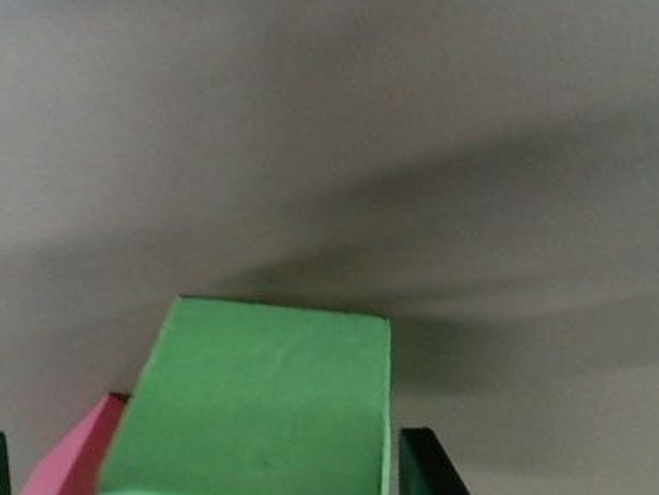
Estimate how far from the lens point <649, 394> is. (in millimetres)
around 181 mm
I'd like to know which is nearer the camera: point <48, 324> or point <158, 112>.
point <158, 112>
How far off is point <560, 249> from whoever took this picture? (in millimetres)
around 158 mm
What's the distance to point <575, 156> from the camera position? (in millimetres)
around 144 mm
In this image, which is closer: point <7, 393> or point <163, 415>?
point <163, 415>
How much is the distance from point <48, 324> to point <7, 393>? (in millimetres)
around 44 mm
